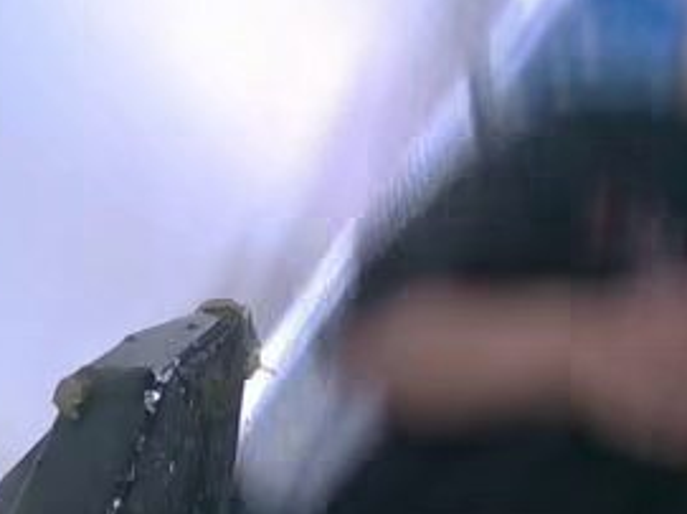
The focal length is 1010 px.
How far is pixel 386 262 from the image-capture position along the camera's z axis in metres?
0.844

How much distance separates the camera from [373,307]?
0.834 metres

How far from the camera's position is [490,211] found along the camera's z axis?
83.0 cm

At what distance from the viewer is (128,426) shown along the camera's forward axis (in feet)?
0.254

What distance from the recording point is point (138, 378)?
83 mm

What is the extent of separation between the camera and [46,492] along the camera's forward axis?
0.071 meters

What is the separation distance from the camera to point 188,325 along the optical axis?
102 millimetres
